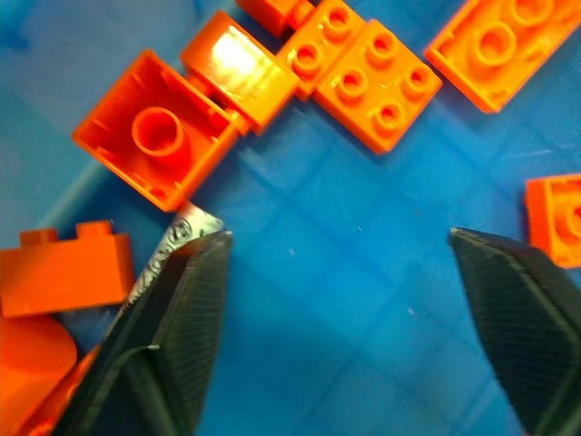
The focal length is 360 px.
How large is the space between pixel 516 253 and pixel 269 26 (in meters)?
0.10

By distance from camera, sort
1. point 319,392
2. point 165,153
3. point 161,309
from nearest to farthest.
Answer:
point 161,309
point 165,153
point 319,392

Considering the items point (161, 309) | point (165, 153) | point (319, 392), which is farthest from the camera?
point (319, 392)

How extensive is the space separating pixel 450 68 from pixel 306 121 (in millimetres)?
51

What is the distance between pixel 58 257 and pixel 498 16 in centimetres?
15.5

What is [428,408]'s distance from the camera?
127mm

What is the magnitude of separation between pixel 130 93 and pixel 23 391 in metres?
0.08

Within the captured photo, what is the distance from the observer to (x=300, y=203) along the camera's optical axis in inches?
4.75

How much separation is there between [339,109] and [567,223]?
87 millimetres

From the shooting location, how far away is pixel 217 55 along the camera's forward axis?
103mm

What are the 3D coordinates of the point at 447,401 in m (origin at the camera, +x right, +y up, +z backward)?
(0.058, -0.066, -0.128)

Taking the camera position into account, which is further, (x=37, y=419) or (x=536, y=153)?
(x=536, y=153)

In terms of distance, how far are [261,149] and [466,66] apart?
75mm

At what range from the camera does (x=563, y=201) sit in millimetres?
124

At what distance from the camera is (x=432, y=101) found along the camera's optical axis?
129 millimetres

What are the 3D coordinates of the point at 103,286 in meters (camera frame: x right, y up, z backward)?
(-0.049, -0.019, -0.096)

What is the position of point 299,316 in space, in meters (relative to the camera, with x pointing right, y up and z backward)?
(0.004, -0.033, -0.120)

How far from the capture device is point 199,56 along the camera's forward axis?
0.10 metres

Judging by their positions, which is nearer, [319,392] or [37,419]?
[37,419]

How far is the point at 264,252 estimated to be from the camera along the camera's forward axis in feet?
0.39

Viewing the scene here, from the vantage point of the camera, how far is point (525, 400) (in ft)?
0.23

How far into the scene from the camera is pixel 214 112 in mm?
98

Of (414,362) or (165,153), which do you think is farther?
(414,362)
